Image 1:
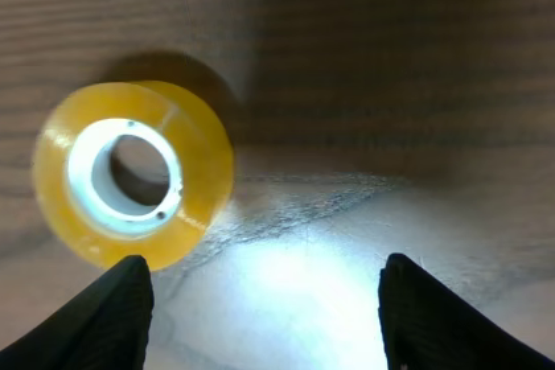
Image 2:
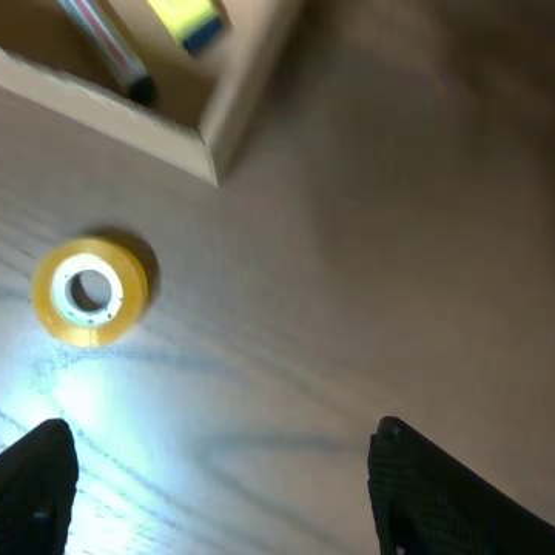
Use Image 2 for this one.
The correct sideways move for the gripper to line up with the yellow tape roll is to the left.
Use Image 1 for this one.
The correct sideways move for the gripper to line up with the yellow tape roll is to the left.
